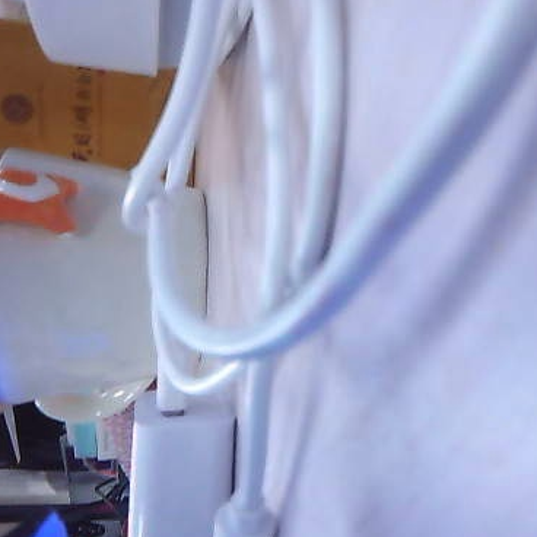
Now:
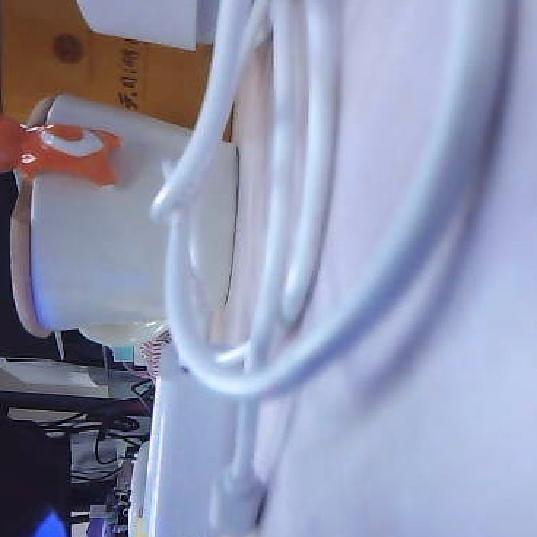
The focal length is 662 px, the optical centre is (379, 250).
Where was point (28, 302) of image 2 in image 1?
out of view
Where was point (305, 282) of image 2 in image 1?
[318, 245]
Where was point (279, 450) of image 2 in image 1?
[292, 467]
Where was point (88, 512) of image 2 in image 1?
out of view
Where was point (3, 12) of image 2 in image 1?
out of view
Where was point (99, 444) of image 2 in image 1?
out of view
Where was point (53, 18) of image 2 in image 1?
out of view
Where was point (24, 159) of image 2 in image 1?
out of view
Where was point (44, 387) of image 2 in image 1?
out of view
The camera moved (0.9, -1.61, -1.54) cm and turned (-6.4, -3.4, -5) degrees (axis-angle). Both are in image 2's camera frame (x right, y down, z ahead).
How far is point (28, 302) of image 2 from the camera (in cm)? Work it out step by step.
Same point in image 1: out of view, so can't triangulate
Depth by eye ≈ 25.9 cm
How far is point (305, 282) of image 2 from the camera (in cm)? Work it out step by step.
Same point in image 1: (318, 245)
Lens distortion: small
Without the rotation = (318, 245) rotated by (6.4, 3.4, 5) degrees = (361, 167)
Disparity in y = 167 - 282 = -115 px
Pixels from centre = 167 - 250 = -83 px
Depth = (focal length · move down - pixels from centre · move ahead) / disparity = (662 · (-1.61) - (-83) · (-1.54)) / (-115) = (-1065.82 - 127.82) / (-115) = -1193.64 / (-115) = 10.4 cm
